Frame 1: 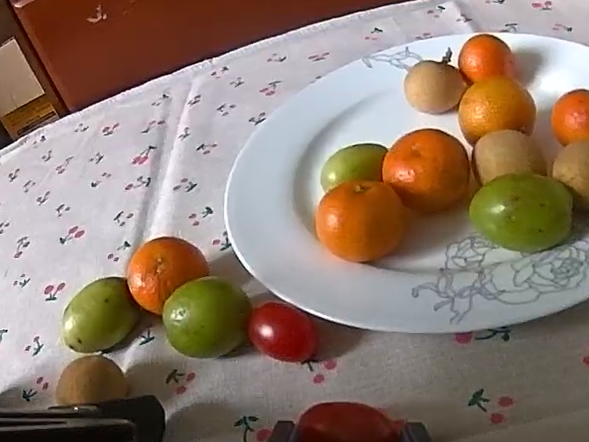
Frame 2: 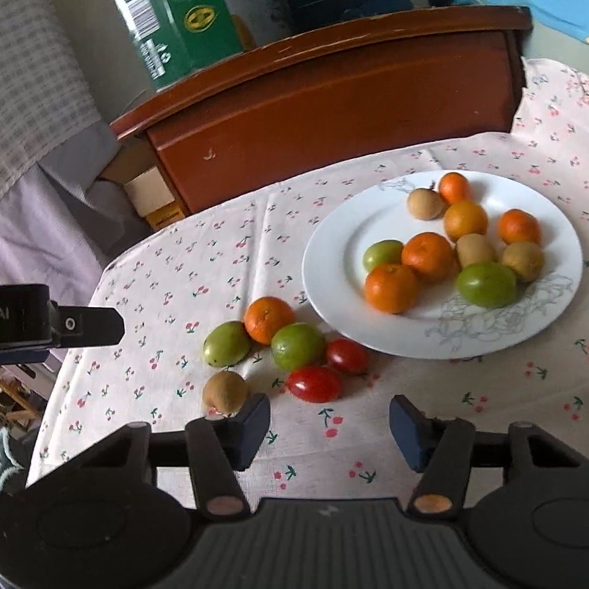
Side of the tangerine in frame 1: left.
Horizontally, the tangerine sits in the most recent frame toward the right.
